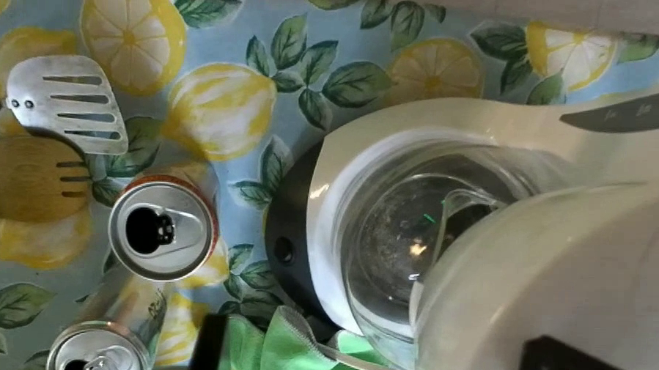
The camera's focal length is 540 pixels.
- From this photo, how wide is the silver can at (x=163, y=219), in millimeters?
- around 56 mm
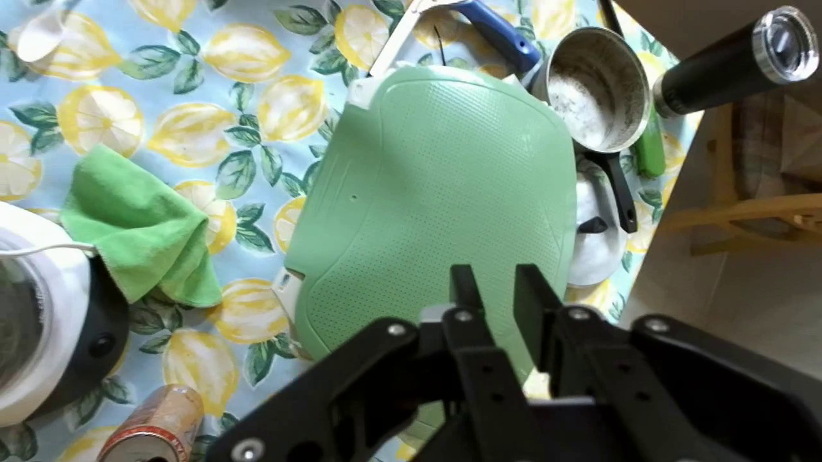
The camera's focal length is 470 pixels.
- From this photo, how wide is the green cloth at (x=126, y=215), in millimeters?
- around 95 mm
